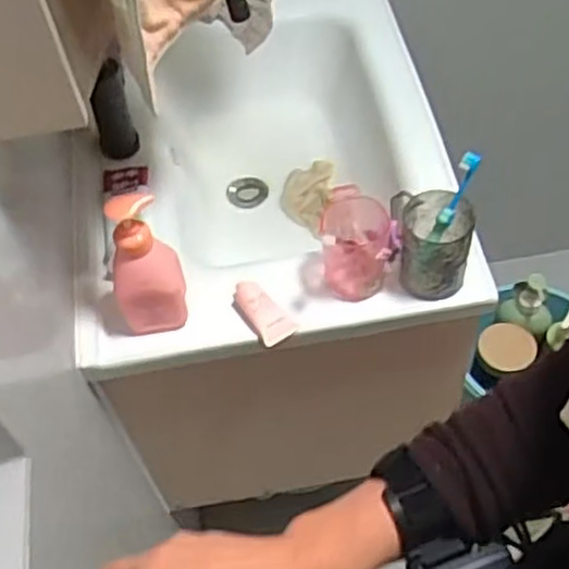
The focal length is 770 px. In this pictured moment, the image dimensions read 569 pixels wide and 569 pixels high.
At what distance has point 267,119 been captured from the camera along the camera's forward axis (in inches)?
46.04

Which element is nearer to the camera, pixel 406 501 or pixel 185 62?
pixel 406 501

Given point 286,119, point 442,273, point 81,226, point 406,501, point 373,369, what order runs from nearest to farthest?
point 406,501 → point 442,273 → point 81,226 → point 373,369 → point 286,119

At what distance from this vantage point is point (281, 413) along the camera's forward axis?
107.6cm

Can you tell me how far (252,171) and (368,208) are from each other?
409 mm

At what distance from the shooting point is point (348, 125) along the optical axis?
120.5 cm

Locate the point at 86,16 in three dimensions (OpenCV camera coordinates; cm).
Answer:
(-15.6, -20.9, 65.6)

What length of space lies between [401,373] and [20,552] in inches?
23.26

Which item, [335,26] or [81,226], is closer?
[81,226]

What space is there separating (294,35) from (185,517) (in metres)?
0.713

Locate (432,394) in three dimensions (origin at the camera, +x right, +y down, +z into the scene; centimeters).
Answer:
(21.3, 15.8, 108.5)

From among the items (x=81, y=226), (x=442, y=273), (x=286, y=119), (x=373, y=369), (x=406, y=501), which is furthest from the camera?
(x=286, y=119)

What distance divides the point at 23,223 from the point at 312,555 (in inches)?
23.52

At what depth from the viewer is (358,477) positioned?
3.807 ft

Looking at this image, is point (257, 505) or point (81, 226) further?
point (257, 505)

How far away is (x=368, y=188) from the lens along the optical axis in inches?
49.33

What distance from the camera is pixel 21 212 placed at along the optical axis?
0.880 metres

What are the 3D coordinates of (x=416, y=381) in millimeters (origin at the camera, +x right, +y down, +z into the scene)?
(186, 137, 1070)

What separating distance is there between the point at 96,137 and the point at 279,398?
0.406m

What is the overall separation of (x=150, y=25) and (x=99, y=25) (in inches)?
2.16

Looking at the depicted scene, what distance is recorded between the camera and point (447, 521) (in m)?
0.415

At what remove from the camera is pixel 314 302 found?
838mm

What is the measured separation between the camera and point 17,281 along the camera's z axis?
85.8 centimetres
